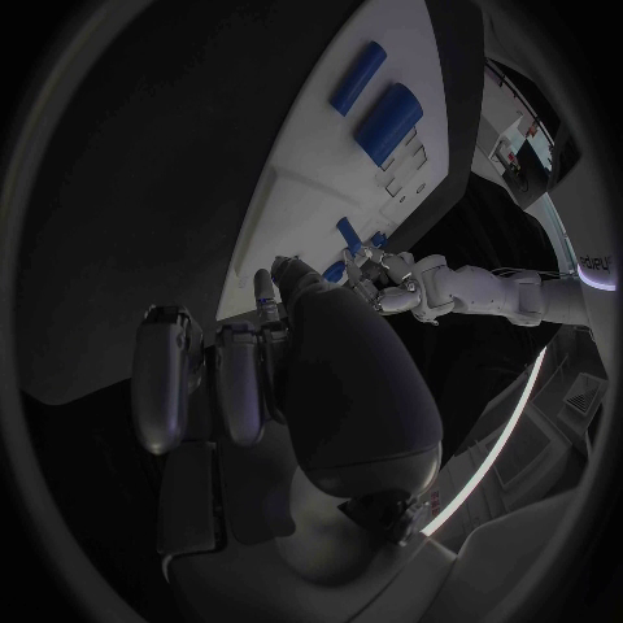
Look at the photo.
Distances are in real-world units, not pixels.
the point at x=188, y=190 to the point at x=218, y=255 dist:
71mm.
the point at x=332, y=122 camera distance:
106mm.
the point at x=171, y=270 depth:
136mm.
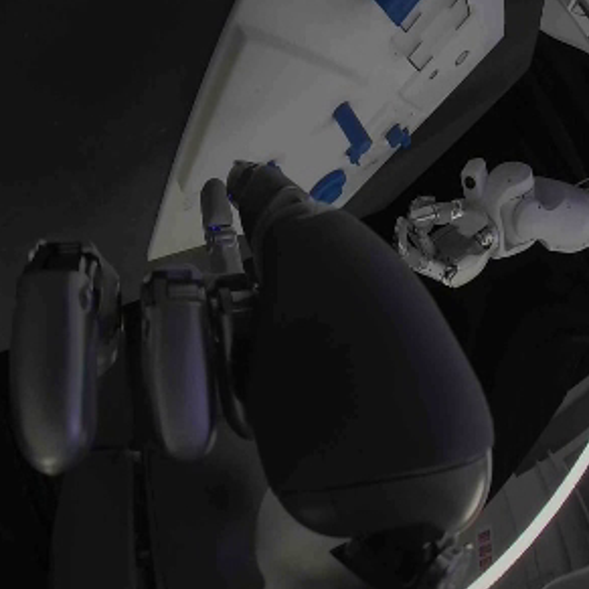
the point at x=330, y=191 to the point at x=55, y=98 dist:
316mm.
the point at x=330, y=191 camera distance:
350mm.
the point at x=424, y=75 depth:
239mm.
